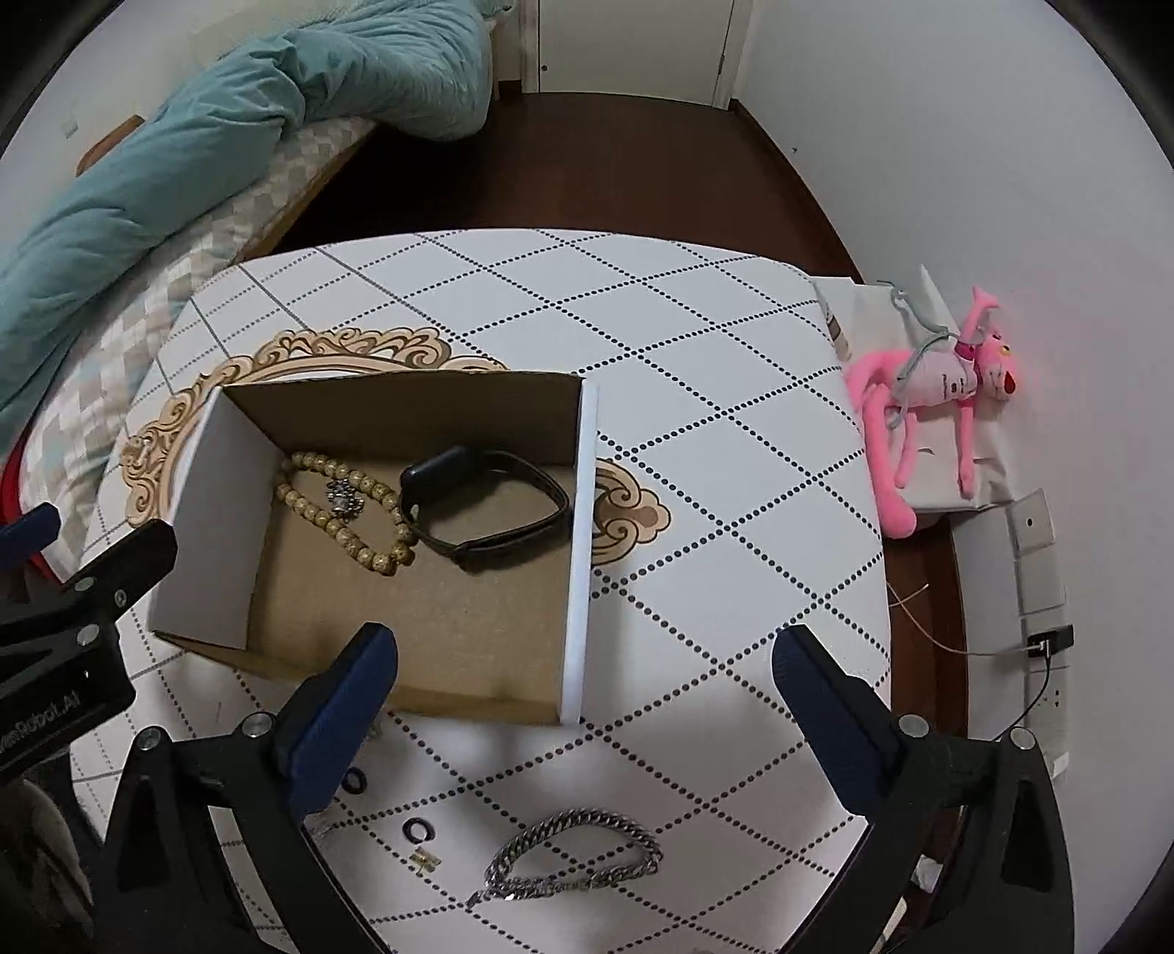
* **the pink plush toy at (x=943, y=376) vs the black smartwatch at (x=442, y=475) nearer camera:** The black smartwatch
